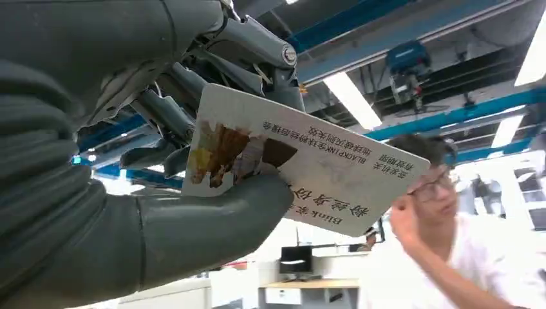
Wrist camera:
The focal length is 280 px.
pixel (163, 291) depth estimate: 49 centimetres
